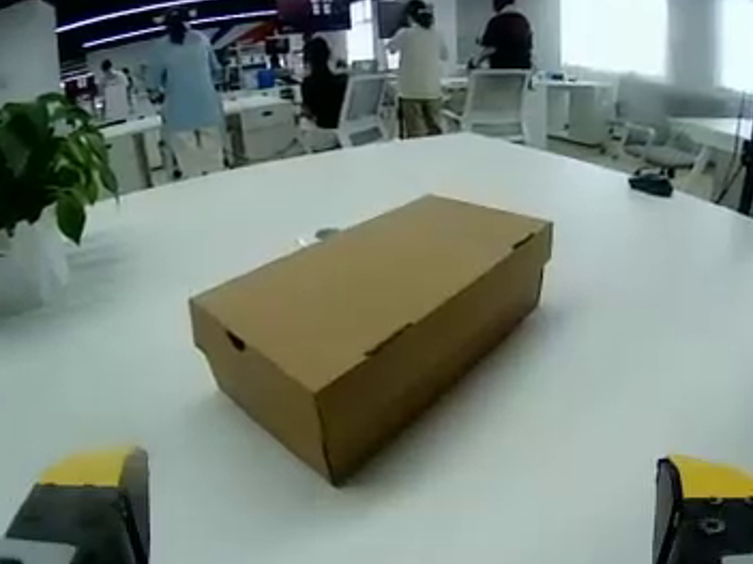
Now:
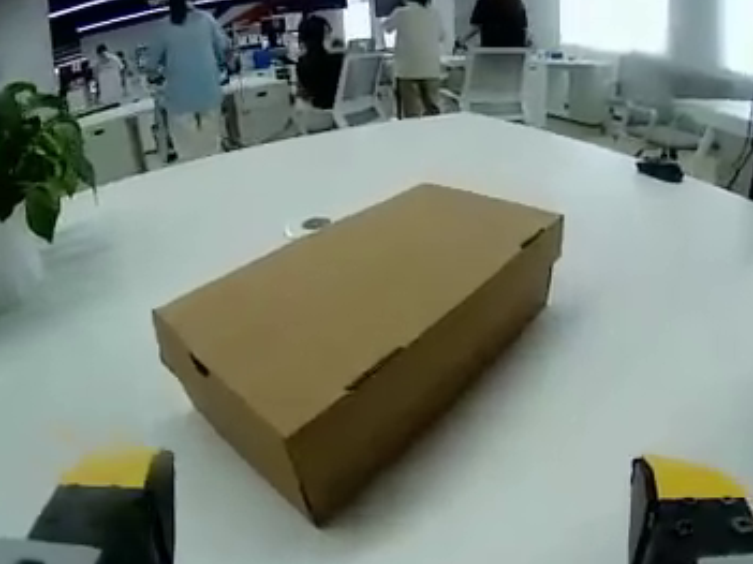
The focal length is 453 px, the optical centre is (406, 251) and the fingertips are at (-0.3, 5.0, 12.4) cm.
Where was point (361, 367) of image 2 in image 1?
[378, 339]
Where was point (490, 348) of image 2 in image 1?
[486, 339]
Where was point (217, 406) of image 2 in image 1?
[244, 382]
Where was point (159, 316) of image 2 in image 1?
[195, 303]
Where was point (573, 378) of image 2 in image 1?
[562, 368]
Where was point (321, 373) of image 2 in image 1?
[343, 345]
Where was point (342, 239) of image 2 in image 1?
[353, 242]
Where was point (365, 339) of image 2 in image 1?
[379, 321]
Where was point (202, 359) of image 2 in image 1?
[239, 334]
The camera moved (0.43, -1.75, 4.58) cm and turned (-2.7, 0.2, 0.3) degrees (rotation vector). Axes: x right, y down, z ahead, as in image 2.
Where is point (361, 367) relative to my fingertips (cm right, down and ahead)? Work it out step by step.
In image 1: (378, 339)
Lens distortion: small
Corrected for the turn = (378, 339) rotated by (2.7, -0.2, -0.3) degrees = (377, 317)
Parallax in y = 317 - 367 = -50 px
Pixels from centre = 317 - 251 = 66 px
Depth = (focal length * move down - pixels from centre * move ahead) / parallax = (453 * (-1.75) - 66 * 4.58) / (-50) = (-792.75 - 302.28) / (-50) = -1095.03 / (-50) = 21.9 cm
Right of the camera ≈ -2.2 cm
Down from the camera ≈ 5.8 cm
From the fingertips = (right, down, depth) - fingertips = (-2.2, 5.8, 21.9) - (-0.3, 5.0, 12.4) = (-1.9, 0.8, 9.5) cm
Would the fingertips close on that exact spot? no
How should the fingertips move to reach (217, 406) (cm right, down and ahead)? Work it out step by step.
In image 1: (244, 382)
Lens distortion: too large to triangulate
Depth by eye ≈ 24.3 cm
Right of the camera ≈ -11.3 cm
Down from the camera ≈ 9.2 cm
From the fingertips = (right, down, depth) - fingertips = (-11.3, 9.2, 24.3) - (-0.3, 5.0, 12.4) = (-11.0, 4.2, 11.9) cm
Would the fingertips close on that exact spot? no
